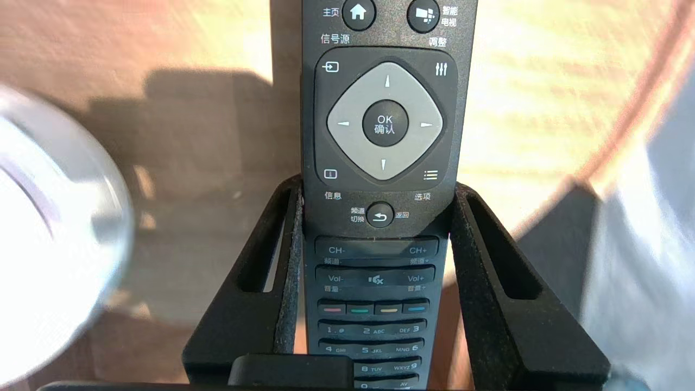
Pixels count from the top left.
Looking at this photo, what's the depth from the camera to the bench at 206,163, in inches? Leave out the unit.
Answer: 5.4
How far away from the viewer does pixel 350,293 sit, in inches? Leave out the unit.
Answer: 4.2
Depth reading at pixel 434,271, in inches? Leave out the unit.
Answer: 4.2
